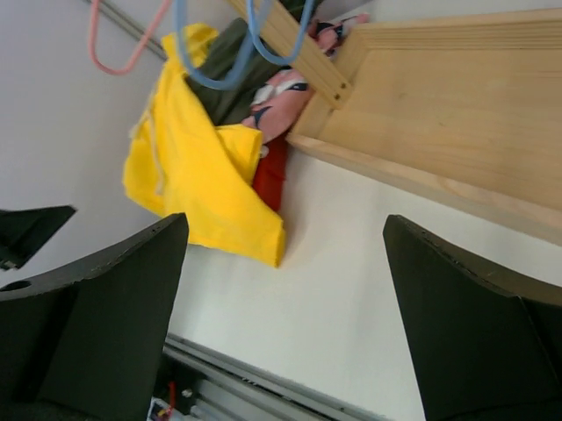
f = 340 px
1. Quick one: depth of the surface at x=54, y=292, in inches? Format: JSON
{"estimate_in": 2.6}
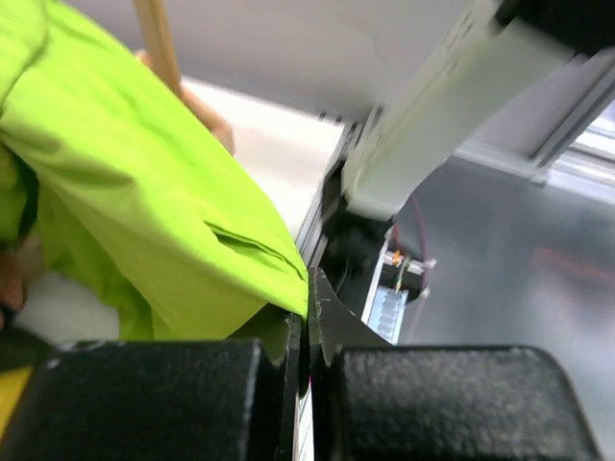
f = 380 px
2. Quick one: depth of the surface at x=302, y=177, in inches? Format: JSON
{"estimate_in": 22.2}
